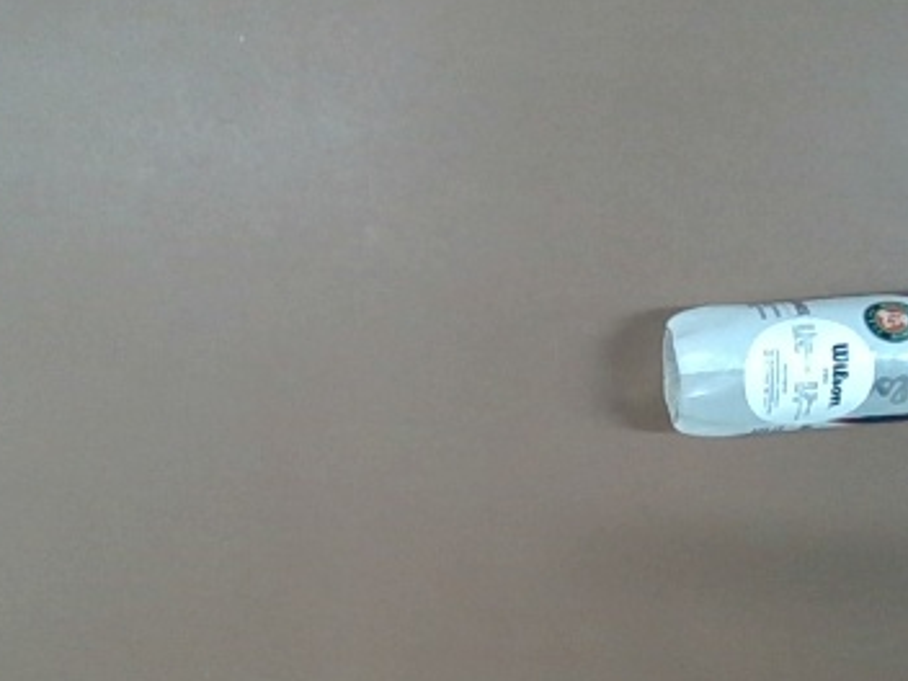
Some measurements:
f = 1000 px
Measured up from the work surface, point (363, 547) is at 0 centimeters.
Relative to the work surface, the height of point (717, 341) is 6 centimeters.
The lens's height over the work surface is 62 centimeters.
